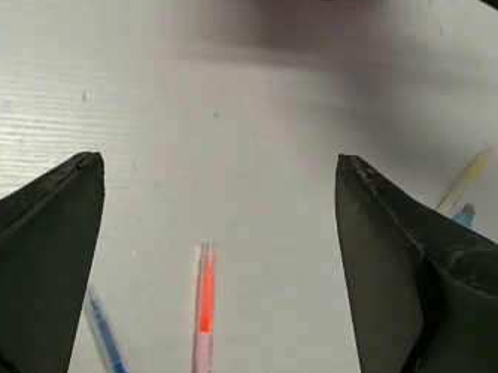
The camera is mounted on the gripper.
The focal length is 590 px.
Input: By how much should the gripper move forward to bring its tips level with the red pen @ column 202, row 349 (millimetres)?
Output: 24 millimetres.
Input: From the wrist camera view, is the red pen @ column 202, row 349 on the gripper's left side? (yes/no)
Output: Yes
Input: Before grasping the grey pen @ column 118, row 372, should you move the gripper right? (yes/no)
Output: No
